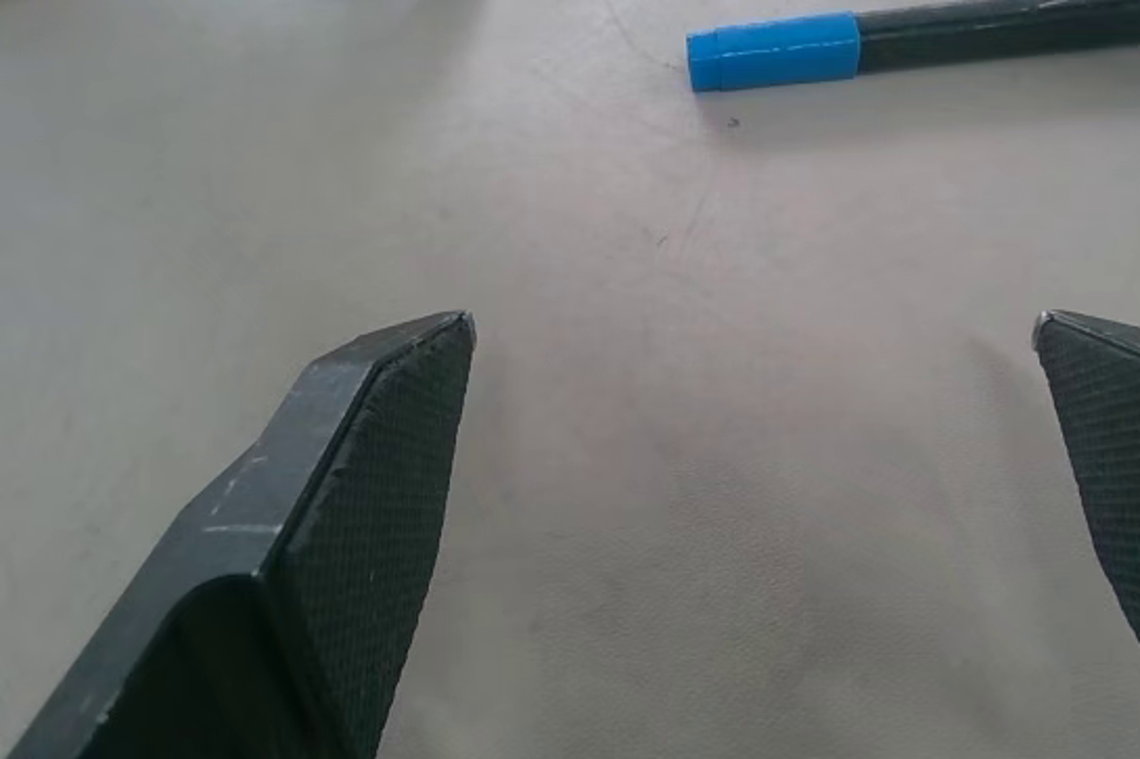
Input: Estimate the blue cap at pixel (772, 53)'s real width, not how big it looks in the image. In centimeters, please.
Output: ~1.2 cm
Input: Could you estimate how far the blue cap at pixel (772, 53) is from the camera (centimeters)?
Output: ~15.5 cm
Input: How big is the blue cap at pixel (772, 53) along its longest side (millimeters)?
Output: ~32 mm
